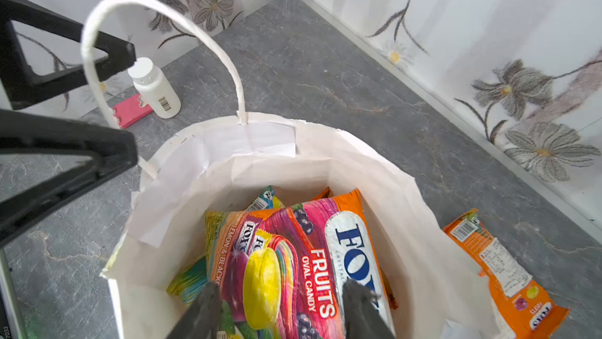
Q1. Which way would you flick the orange packet at (529, 317), left or right from the camera's view, to shrink its gap to the small white bottle at (153, 87)? Return JSON.
A1. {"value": "left"}

Q2. If the left half of the photo were blacked out, could you still see the orange packet at (529, 317)? Return JSON.
A2. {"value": "yes"}

Q3. Treating the picture as a map oriented with north at the top, which is further south: the orange packet at (529, 317) or the small white bottle at (153, 87)? Return JSON.
A3. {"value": "the orange packet"}

